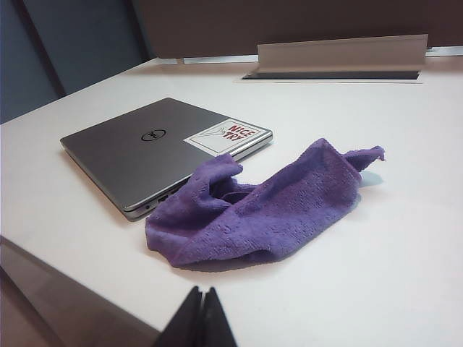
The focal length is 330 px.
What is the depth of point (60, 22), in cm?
276.2
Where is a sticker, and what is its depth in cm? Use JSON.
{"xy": [224, 136], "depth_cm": 47.7}
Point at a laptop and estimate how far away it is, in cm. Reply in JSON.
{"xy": [140, 155], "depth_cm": 47.7}
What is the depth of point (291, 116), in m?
0.54
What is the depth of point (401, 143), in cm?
41.1
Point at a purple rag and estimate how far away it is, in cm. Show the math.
Pixel: (218, 218)
Edges: (146, 224), (357, 190)
Size in the image = sqrt((357 - 146)^2 + (224 - 190)^2) = 214 px
True size ≈ 21.0 cm
Distance = focal length * true size / size in the image = 330 * 21.0 / 214 = 32.4 cm
